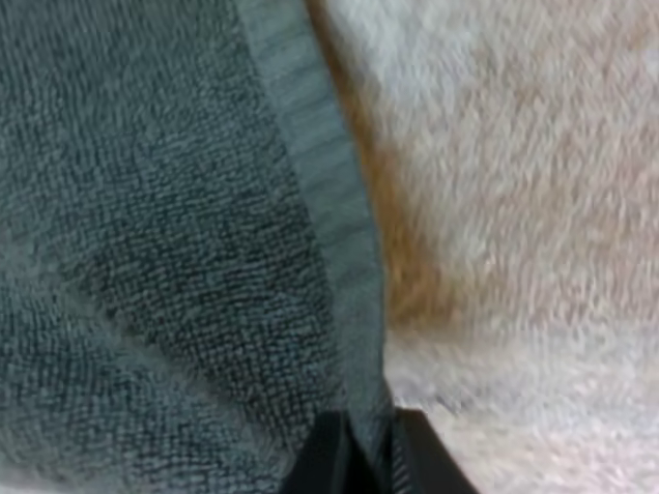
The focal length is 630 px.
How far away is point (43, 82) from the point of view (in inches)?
5.54

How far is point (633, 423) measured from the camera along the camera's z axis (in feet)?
0.557

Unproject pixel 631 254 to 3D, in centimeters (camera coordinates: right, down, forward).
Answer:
(7.5, 0.2, 15.7)

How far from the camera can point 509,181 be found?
0.509 feet

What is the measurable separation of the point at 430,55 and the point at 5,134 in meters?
0.098

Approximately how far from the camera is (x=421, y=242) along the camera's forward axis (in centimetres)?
16.3

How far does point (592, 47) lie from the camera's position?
145 mm

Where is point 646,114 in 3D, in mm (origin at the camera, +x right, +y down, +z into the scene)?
(74, -31, 148)

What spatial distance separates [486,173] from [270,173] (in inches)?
2.14

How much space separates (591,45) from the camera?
0.145 meters

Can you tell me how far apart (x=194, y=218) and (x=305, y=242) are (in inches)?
0.99

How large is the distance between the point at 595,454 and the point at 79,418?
0.134m

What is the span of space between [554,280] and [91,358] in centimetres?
11.4

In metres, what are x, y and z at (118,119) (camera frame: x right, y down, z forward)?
(-0.046, -0.028, 0.141)

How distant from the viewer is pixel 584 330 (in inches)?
6.47

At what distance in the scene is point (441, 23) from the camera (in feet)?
0.486

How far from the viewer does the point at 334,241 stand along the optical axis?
136 mm

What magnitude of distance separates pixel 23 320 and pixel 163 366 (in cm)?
3.5
